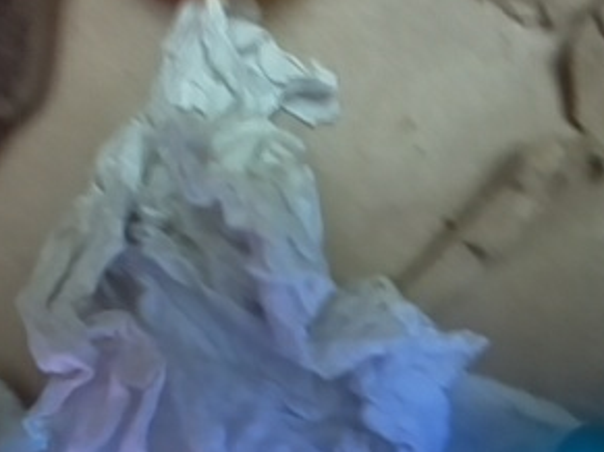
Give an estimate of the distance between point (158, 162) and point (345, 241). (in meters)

0.026 meters

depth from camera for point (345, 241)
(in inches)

3.5 inches

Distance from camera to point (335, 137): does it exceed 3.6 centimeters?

yes

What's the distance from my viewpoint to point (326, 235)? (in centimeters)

8.9 centimeters

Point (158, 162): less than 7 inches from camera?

yes

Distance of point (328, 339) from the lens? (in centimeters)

8.2 centimeters

